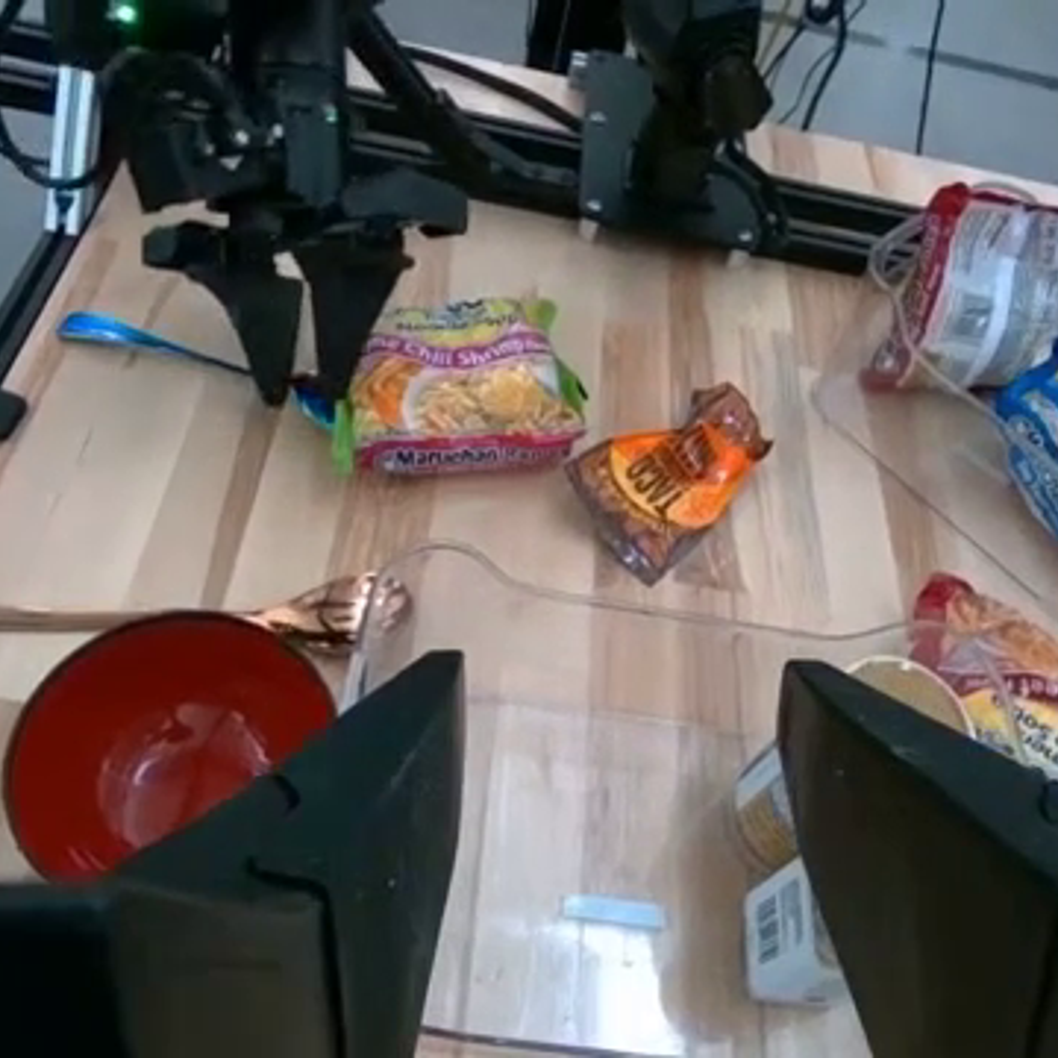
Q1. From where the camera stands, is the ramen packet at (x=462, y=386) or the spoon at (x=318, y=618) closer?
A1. the spoon

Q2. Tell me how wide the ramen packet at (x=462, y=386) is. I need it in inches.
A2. 4.9 in

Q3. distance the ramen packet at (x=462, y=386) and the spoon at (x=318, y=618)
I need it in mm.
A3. 147 mm

